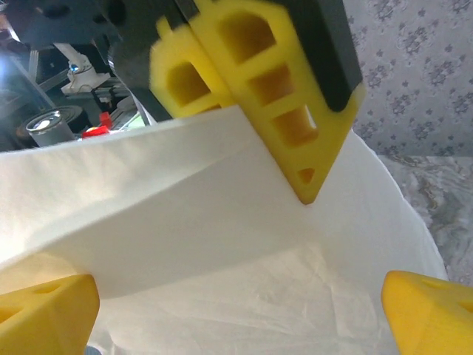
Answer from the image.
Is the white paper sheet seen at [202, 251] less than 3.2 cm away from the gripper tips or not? Yes
